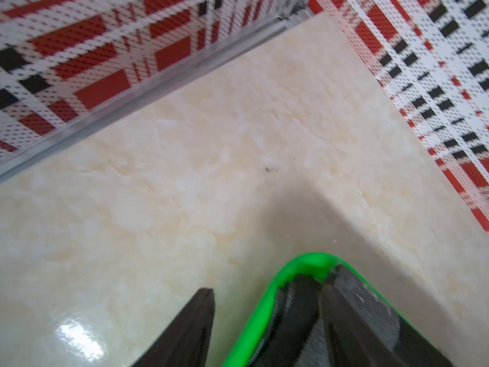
Operator: Please say if the scarf at (295, 305) is on the left or right of the tool. Answer in JSON.
Robot: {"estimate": "right"}
Operator: Along the tool's pointing axis, how far past the tip is the scarf at (295, 305)? Report lengths in centimeters. A rough figure will do. Answer in JSON.
Robot: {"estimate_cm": 5}
